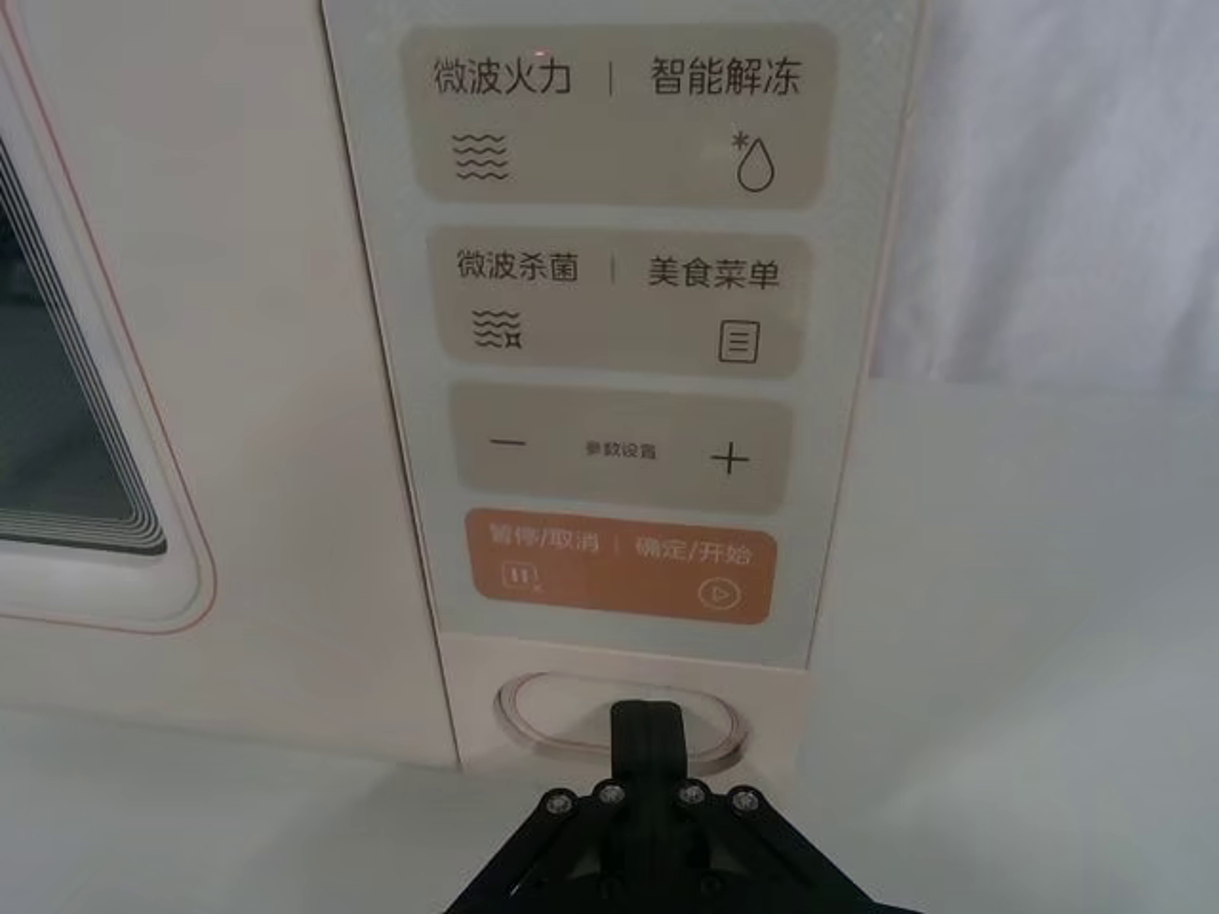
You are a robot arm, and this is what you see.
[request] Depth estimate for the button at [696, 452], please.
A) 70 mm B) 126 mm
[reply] B) 126 mm
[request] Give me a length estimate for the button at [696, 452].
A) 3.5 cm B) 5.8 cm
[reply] B) 5.8 cm
